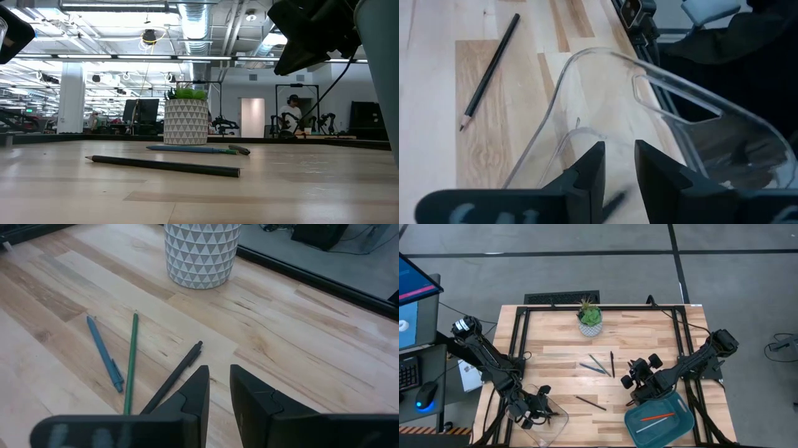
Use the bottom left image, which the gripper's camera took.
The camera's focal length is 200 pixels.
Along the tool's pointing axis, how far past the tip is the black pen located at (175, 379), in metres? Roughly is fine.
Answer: About 0.13 metres, forward only.
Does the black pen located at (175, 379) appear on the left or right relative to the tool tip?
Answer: Confirmed: left.
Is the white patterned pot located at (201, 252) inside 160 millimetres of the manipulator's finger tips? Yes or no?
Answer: no
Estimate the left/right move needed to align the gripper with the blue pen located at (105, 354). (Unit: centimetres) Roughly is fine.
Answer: That's 14 centimetres to the left.
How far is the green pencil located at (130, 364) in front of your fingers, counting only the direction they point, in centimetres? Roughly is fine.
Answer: About 14 centimetres, forward only.
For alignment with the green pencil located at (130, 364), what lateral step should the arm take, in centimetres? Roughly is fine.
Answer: 10 centimetres to the left.
